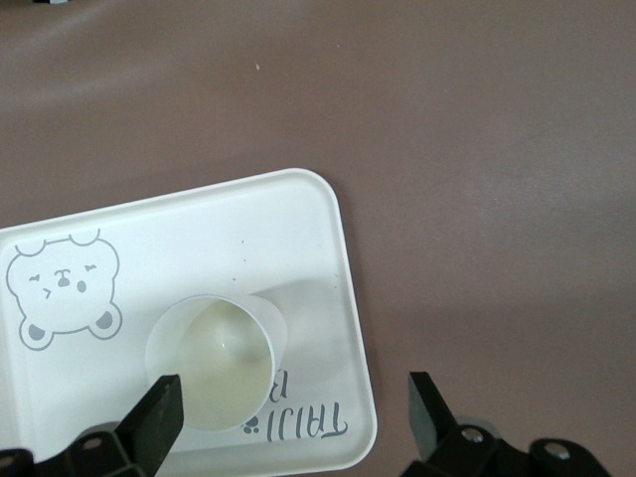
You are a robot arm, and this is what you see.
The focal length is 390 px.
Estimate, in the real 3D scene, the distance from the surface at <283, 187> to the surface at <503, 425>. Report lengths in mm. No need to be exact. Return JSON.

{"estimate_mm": 236}

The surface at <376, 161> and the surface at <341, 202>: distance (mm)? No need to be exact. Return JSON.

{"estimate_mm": 40}

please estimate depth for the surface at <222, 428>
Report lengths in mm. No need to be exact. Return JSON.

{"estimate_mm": 208}

